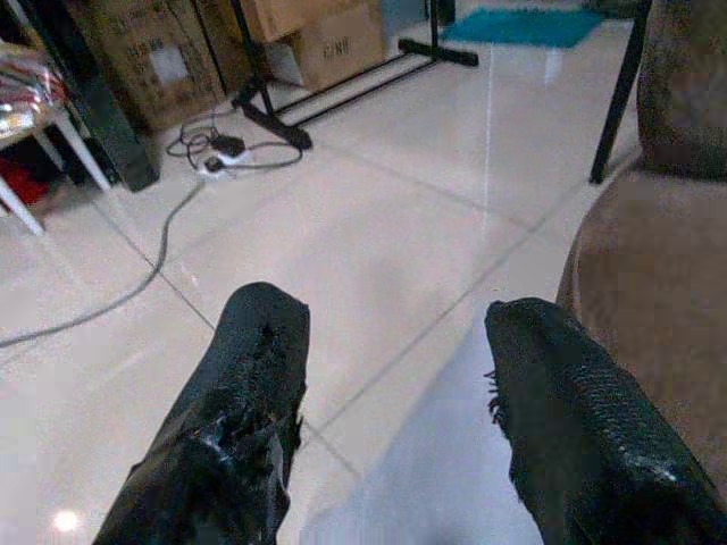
Can you tell me whether pixel column 17, row 502 or pixel column 190, row 241 is closer to the camera? Use a full sentence. -> Pixel column 17, row 502 and pixel column 190, row 241 differ in depth, and the closer of them is pixel column 17, row 502.
